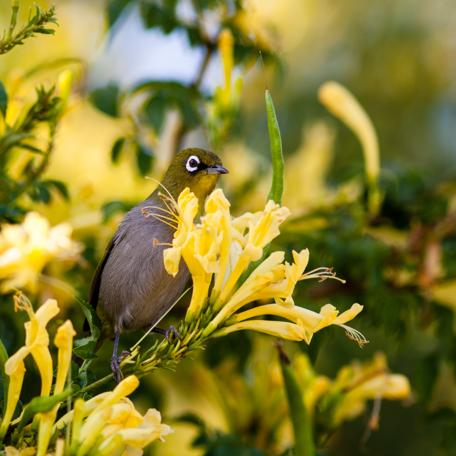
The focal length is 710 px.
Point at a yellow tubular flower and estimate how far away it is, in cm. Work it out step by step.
Position in the image: (302, 316)
Opposite edges: (231, 317), (359, 313)
Size in pixels = sqrt((359 - 231)^2 + (317 - 313)^2) = 128 px
Actual size: about 5.3 cm
Distance = focal length * actual size / size in pixels = 710 * 5.3 / 128 = 29.4 cm
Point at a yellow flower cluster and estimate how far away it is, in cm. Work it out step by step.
Position in the image: (233, 260)
Opposite edges: (169, 212), (363, 342)
Size in pixels = sqrt((363 - 169)^2 + (342 - 212)^2) = 234 px
Actual size: about 9.7 cm
Distance = focal length * actual size / size in pixels = 710 * 9.7 / 234 = 29.4 cm
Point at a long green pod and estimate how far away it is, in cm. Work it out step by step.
Position in the image: (276, 172)
Opposite edges: (243, 281), (268, 90)
Size in pixels = sqrt((268 - 243)^2 + (281 - 90)^2) = 193 px
Actual size: about 8.0 cm
Distance = focal length * actual size / size in pixels = 710 * 8.0 / 193 = 29.4 cm
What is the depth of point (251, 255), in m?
0.29
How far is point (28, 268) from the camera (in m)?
0.30
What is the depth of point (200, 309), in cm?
30.3
